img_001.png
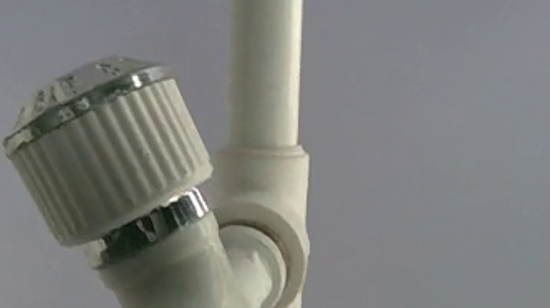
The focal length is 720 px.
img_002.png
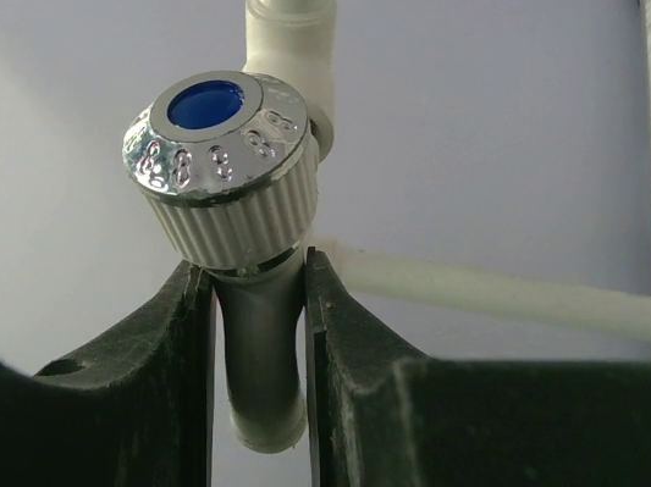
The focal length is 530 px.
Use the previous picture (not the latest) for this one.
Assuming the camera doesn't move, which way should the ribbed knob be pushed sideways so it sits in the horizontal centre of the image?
Right

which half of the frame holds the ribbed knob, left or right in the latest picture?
Left

